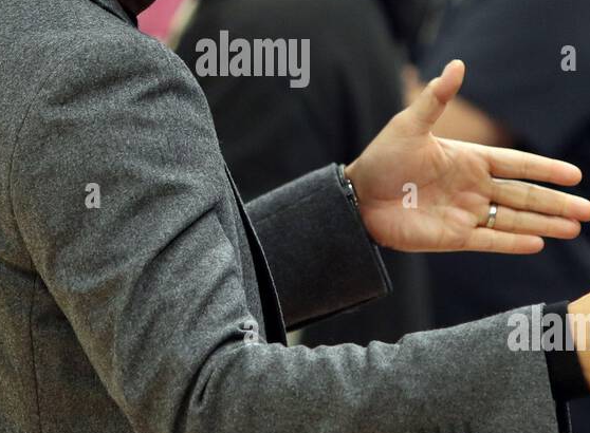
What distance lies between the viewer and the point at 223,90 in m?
5.35

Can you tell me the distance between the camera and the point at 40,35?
334 cm

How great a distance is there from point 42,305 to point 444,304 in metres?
3.37

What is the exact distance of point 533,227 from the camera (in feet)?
13.0

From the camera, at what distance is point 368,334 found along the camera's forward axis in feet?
18.4

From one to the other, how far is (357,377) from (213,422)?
150 mm

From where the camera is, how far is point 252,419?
3111 millimetres

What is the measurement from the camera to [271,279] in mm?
3685

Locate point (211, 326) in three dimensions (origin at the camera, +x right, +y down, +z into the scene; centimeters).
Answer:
(-7, 9, 312)

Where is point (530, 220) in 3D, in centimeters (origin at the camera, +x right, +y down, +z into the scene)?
(24, 0, 397)

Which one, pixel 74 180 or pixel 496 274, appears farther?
pixel 496 274

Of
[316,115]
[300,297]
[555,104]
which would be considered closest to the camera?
[300,297]

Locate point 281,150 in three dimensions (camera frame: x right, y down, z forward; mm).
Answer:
(-18, -90, 5340)

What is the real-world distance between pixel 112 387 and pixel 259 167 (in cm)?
218

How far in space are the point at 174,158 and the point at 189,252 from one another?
0.11 metres

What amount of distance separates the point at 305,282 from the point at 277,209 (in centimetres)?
8

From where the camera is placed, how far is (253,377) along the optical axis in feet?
10.2

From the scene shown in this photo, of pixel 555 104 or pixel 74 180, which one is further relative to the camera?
pixel 555 104

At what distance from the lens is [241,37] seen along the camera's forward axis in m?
5.36

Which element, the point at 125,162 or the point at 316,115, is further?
the point at 316,115

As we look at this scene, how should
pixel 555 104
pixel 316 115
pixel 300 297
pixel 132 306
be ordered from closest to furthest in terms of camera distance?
pixel 132 306 < pixel 300 297 < pixel 316 115 < pixel 555 104

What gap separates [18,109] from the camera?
3225mm

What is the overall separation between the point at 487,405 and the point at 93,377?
352 millimetres
